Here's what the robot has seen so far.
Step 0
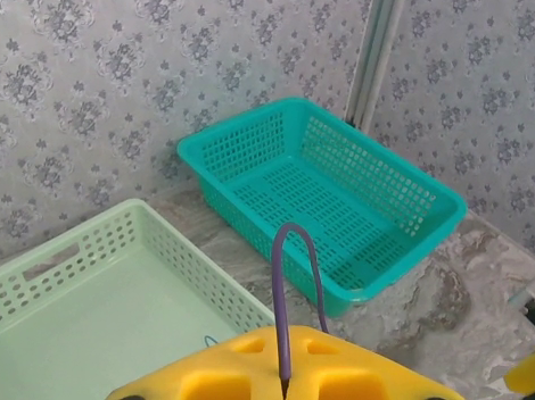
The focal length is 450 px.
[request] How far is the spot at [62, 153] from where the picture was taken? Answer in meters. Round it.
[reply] 0.58
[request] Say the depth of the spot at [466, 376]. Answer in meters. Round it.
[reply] 0.54
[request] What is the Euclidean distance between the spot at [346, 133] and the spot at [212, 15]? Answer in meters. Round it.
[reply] 0.27
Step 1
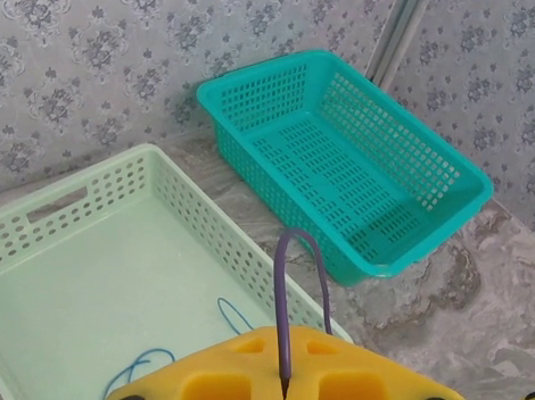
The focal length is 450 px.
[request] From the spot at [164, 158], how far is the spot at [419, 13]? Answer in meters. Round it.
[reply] 0.54
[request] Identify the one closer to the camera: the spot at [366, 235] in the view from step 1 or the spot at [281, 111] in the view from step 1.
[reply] spot at [366, 235] in the view from step 1
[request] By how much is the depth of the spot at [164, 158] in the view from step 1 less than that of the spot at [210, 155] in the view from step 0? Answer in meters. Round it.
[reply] 0.16
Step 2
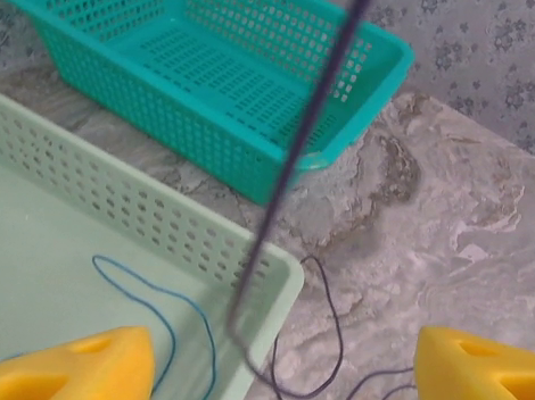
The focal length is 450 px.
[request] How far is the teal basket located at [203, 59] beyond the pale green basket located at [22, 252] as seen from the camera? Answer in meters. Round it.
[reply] 0.21
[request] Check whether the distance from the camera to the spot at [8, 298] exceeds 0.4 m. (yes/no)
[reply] no
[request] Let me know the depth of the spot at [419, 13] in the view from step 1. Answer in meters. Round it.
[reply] 0.78
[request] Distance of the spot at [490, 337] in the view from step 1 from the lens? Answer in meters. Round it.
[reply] 0.56
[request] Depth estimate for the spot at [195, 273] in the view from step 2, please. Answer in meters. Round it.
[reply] 0.36
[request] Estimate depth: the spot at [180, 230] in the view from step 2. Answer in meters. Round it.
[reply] 0.33
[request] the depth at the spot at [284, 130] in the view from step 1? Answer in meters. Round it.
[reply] 0.72
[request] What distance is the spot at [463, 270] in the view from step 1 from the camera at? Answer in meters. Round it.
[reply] 0.62
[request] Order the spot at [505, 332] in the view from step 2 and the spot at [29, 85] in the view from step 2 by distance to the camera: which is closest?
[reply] spot at [505, 332] in the view from step 2
